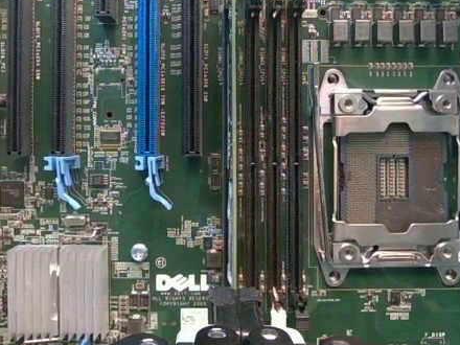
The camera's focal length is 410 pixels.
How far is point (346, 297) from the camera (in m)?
0.197
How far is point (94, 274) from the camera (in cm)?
18.9
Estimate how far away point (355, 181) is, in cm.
19.5
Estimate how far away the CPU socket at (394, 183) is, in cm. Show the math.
Physical span ≈ 8.3 cm
Endpoints: (393, 90), (395, 267)
Apparent span = sqrt((395 - 393)^2 + (267 - 90)^2) = 177 px
Depth = focal length * physical span / apparent span = 410 * 8.3 / 177 = 19.2 cm
